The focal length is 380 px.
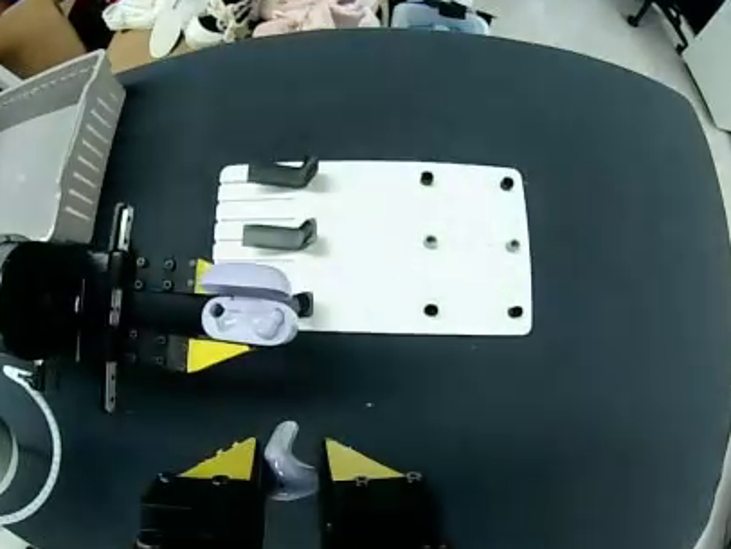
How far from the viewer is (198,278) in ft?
0.64

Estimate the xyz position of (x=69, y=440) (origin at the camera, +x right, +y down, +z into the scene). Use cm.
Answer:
(-34.1, 19.6, 31.4)

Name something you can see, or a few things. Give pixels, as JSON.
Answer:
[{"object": "earbud", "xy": [281, 445]}]

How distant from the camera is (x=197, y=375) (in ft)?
1.08

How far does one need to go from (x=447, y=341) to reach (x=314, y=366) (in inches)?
4.81

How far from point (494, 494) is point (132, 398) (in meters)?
0.38

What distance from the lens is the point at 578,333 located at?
1.099ft

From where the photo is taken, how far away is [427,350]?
13.13 inches

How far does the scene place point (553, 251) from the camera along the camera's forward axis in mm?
347

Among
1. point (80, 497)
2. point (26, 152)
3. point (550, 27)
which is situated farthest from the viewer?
point (550, 27)

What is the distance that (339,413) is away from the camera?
32.5 cm

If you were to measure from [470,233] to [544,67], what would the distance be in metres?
0.26

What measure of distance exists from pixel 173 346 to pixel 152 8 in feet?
3.03

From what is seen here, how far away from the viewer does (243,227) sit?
318 mm

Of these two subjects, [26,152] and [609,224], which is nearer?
[609,224]

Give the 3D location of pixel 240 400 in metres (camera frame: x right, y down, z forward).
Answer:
(-0.114, 0.118, 0.326)

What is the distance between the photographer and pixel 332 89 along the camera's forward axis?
0.38 metres

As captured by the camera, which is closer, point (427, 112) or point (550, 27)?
point (427, 112)
